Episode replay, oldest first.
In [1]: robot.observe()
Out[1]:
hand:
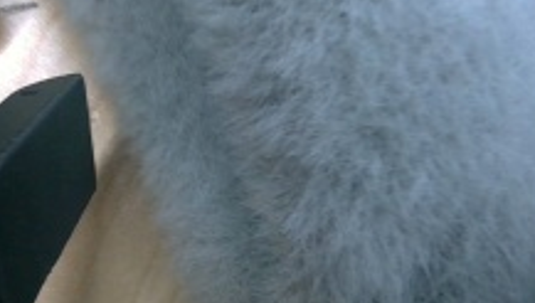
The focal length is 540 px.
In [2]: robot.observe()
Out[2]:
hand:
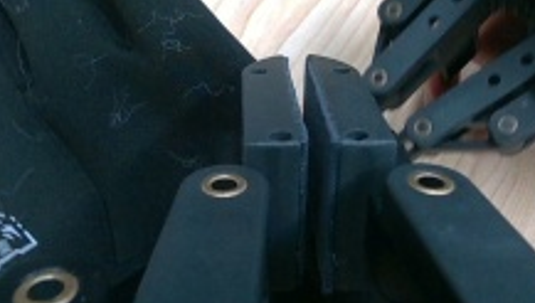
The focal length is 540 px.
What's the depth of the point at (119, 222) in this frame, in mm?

170 millimetres.

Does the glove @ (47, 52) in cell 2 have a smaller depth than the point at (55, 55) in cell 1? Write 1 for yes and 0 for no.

0

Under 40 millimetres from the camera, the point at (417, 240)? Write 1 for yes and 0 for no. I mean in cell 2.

0

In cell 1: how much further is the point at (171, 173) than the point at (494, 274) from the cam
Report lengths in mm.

24 millimetres.

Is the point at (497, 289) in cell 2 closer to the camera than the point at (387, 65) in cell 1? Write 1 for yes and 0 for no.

1

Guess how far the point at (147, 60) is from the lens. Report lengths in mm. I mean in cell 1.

102 millimetres.

